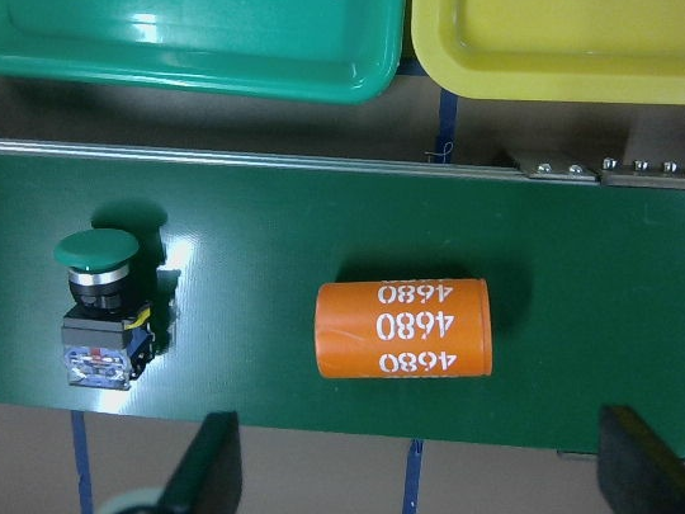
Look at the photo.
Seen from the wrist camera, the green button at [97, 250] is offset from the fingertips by 15 cm left.
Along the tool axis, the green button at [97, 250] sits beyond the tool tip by 13 cm.
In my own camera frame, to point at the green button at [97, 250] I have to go up.
